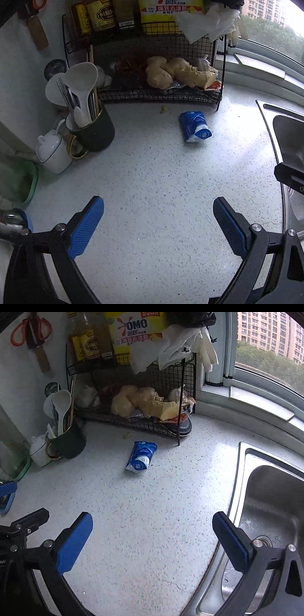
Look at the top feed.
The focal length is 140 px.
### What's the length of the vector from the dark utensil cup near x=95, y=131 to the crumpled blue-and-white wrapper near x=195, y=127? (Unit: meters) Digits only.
0.204

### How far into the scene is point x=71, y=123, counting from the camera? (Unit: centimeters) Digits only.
26.1

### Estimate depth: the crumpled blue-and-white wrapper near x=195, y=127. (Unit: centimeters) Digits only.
29.2

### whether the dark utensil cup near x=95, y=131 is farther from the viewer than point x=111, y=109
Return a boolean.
false

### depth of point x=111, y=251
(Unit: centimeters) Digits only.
21.3

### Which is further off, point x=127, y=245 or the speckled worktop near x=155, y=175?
speckled worktop near x=155, y=175

